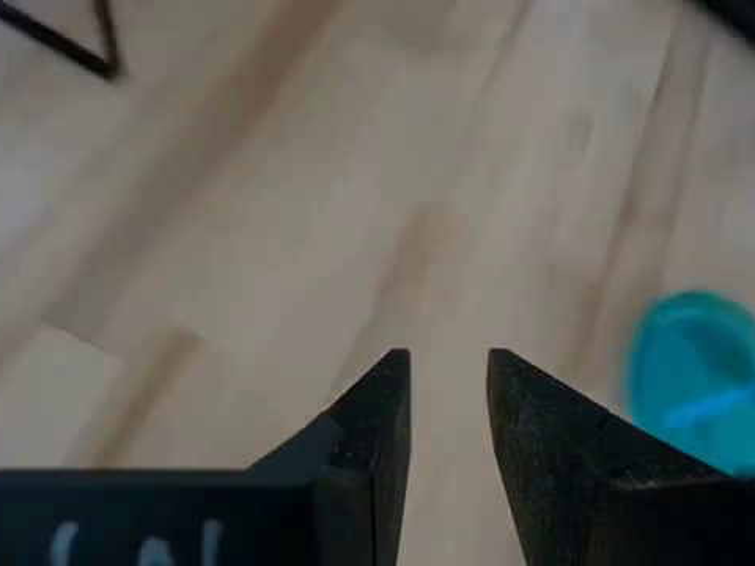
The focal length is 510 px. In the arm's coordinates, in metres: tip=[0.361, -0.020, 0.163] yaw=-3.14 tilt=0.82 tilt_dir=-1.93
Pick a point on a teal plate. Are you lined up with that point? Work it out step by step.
Teal plate: at (718, 401)
Where the gripper would land if lowered straight down: (310, 452)
Error right in the image ≈ 0.286 m
Error up in the image ≈ 0.043 m
Image right, in the arm's axes = (cos(yaw), sin(yaw)) = (cos(-3.14), sin(-3.14)) = (-1.000, -0.002)
Image up, in the arm's axes = (-sin(yaw), cos(yaw)) = (0.002, -1.000)
Move = error right × image right + error up × image up = 0.286 × (-1.000, -0.002) + 0.043 × (0.002, -1.000) = (-0.286, -0.044) m
Target = tip + move = (0.361, -0.020) + (-0.286, -0.044) = (0.075, -0.064) m
Length of the move = √((-0.286)² + (-0.044)²) = 0.289 m
Lined up (within 0.02 m)? 0.289 ≥ 0.02, so no
